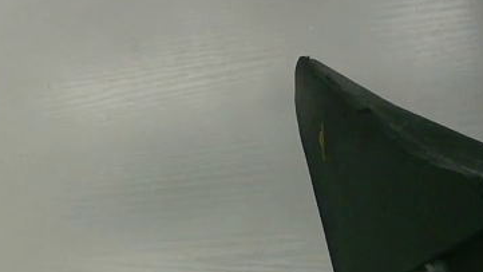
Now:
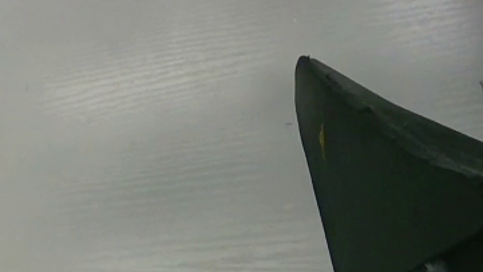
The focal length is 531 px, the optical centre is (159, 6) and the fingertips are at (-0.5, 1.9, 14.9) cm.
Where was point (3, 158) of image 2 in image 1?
[21, 155]
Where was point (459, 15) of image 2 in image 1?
[470, 28]
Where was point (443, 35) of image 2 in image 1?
[454, 46]
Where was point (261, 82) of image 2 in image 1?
[278, 86]
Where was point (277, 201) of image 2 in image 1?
[289, 201]
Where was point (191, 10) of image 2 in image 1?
[210, 15]
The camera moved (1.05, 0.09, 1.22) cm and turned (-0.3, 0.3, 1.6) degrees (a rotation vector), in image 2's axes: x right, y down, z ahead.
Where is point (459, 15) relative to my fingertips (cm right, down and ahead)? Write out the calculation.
Same point in image 1: (470, 28)
Lens distortion: small
With the camera's turn undone = (470, 28) rotated by (0.3, -0.3, -1.6) degrees = (467, 17)
Parallax in x = 467 - 459 = 8 px, too small to triangulate
Depth ≈ 24.3 cm
Right of the camera ≈ 13.9 cm
Down from the camera ≈ 0.4 cm
From the fingertips = (right, down, depth) - fingertips = (13.9, 0.4, 24.3) - (-0.5, 1.9, 14.9) = (14.4, -1.5, 9.4) cm
Is that point where the fingertips would close? no
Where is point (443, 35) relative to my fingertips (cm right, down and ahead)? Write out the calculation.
Same point in image 1: (454, 46)
Lens distortion: small
With the camera's turn undone = (454, 46) rotated by (0.3, -0.3, -1.6) degrees = (451, 35)
Parallax in x = 451 - 443 = 8 px, too small to triangulate
Depth ≈ 24.5 cm
Right of the camera ≈ 13.3 cm
Down from the camera ≈ 1.3 cm
From the fingertips = (right, down, depth) - fingertips = (13.3, 1.3, 24.5) - (-0.5, 1.9, 14.9) = (13.8, -0.6, 9.6) cm
Is that point where the fingertips would close? no
